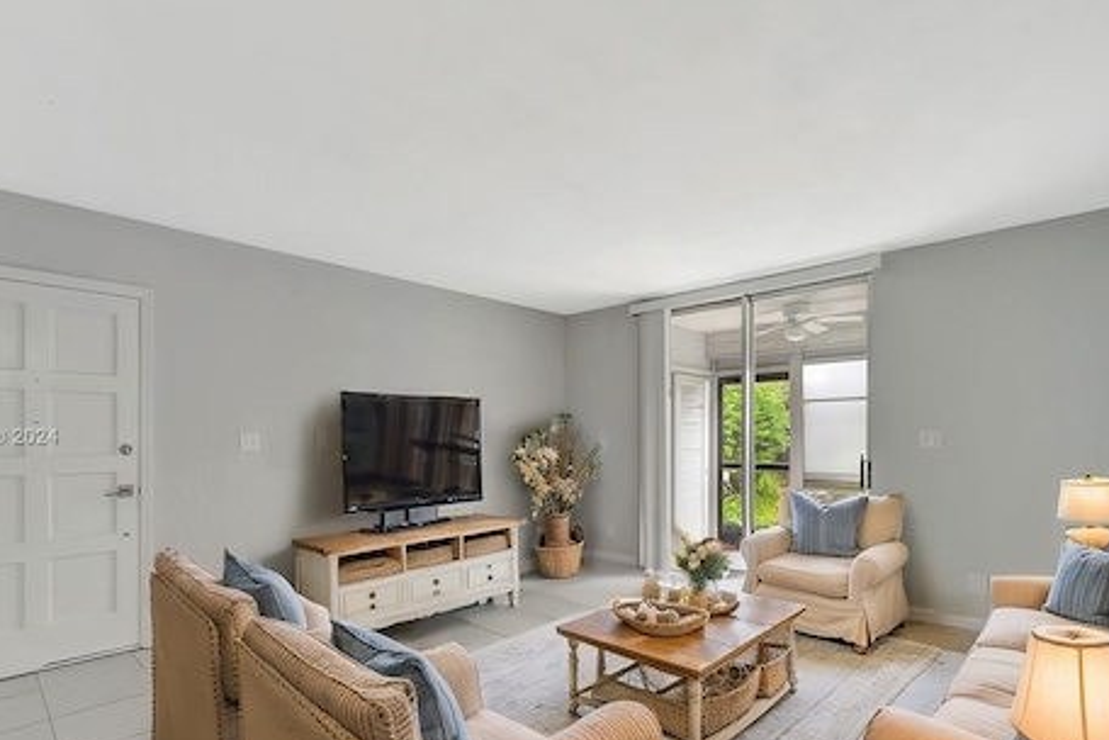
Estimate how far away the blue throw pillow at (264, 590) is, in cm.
177.5
